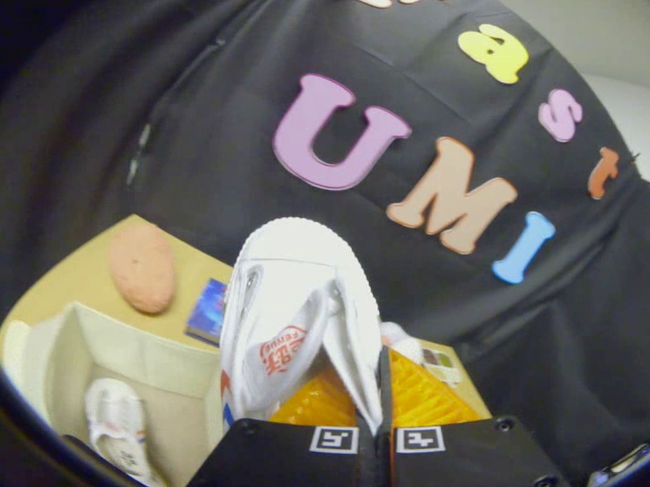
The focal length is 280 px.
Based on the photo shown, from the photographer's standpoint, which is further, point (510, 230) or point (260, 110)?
point (510, 230)

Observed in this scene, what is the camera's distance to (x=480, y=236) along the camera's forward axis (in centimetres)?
80.5

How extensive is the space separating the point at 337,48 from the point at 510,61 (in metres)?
0.560

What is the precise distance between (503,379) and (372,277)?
805 millimetres

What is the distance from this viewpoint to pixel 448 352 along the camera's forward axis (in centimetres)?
79.6

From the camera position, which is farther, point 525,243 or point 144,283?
point 525,243

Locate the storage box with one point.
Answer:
(142, 357)

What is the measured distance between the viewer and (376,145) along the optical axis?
27.47 inches

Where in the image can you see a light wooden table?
[79,275]

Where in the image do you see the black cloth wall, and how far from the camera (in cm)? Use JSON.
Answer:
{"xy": [356, 80], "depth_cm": 62.3}

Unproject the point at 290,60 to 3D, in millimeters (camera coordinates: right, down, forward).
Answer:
(-123, -553, 593)

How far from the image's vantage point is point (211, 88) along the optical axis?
60.8 centimetres

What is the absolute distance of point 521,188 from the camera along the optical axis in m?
0.736

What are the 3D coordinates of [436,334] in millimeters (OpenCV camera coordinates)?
(399, 389, 923)

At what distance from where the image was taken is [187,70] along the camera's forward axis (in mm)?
554

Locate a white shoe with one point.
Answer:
[293,319]

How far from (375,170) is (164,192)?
62.0 centimetres

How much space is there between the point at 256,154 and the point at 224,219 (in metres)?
0.227

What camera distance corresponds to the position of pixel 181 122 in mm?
643

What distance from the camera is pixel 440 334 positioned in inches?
36.40

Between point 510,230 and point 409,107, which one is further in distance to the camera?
point 510,230
